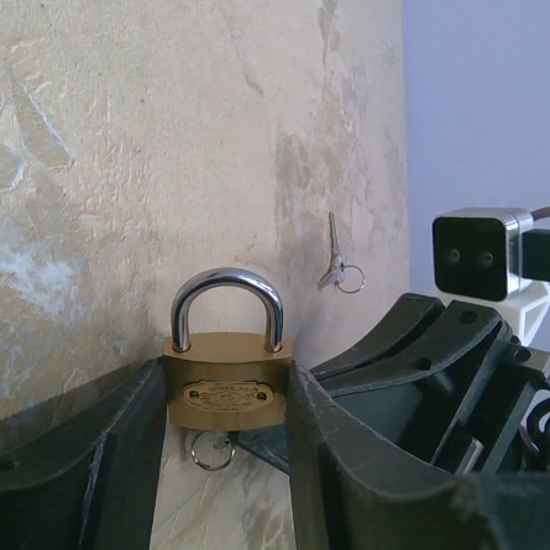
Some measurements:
The physical width of the brass padlock comes out to 4 cm.
